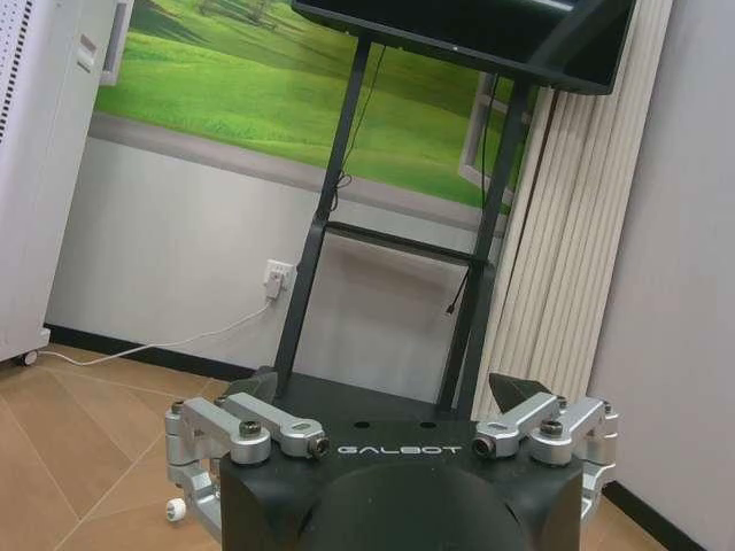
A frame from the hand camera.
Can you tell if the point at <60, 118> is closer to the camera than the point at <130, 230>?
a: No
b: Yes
b
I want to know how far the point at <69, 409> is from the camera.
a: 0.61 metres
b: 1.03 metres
b
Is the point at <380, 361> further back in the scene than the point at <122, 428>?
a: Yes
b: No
a
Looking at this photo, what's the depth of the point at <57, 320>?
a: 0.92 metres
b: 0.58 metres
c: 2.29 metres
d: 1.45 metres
d
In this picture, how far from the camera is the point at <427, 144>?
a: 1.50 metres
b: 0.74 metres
a
